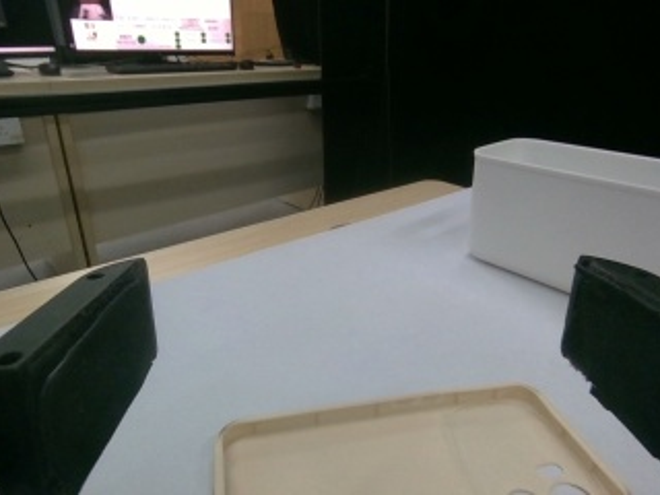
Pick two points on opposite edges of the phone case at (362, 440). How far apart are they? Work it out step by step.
Real size ≈ 17.3 cm
Opposite edges: (219, 440), (580, 440)
Size in pixels = 580 − 219 = 361 px
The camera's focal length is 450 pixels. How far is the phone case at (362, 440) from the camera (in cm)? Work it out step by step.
Distance from the camera = focal length × real size ÷ size in pixels = 450 × 17.3 ÷ 361 = 21.6 cm
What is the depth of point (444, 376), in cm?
26.2
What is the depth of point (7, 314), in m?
0.343
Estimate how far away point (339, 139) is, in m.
1.422
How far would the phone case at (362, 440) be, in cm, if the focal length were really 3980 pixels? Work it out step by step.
Distance from the camera = focal length × real size ÷ size in pixels = 3980 × 17.3 ÷ 361 = 190.7 cm
